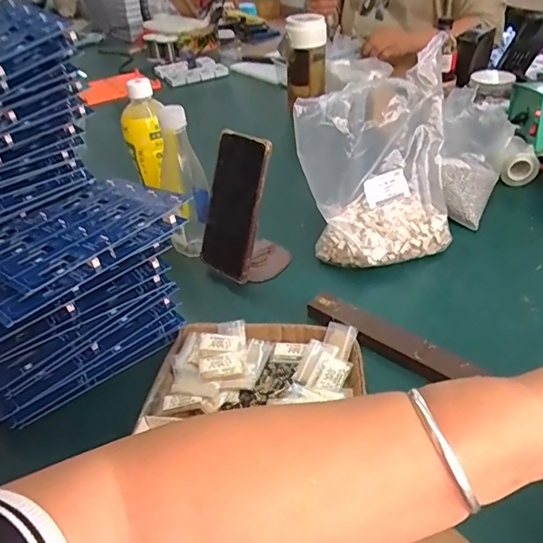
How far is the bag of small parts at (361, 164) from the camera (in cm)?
58.6
